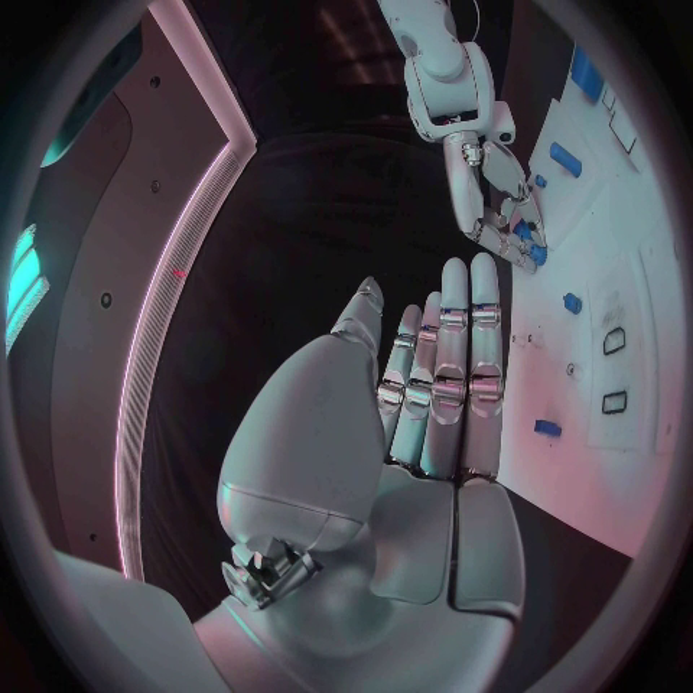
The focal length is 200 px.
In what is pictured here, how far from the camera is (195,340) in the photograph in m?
0.823

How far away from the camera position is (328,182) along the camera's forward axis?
2.646ft

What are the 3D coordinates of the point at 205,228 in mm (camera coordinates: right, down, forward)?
(-910, -599, 952)

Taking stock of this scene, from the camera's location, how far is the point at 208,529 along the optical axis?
586mm

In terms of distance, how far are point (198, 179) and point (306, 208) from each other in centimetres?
82.9

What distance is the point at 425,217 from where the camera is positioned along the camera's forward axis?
67.7 centimetres

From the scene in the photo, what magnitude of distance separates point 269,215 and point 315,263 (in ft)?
1.281

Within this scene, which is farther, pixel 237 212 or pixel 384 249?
pixel 237 212

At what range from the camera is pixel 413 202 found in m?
0.696

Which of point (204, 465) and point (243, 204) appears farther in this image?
point (243, 204)

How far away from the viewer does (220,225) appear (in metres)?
0.946

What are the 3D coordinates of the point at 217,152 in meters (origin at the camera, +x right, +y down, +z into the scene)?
(-0.894, -1.052, 0.884)

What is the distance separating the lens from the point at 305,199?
0.817m

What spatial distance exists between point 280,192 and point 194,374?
0.860 m

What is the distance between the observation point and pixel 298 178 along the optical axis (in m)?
0.860

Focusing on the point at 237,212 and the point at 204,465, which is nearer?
the point at 204,465

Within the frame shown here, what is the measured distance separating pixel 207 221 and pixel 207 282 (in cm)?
38.5

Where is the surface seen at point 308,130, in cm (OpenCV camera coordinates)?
(-26.8, -110.1, 93.8)

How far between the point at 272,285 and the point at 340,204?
1.324ft

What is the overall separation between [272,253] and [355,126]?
2.542 ft

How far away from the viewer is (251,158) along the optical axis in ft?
3.367
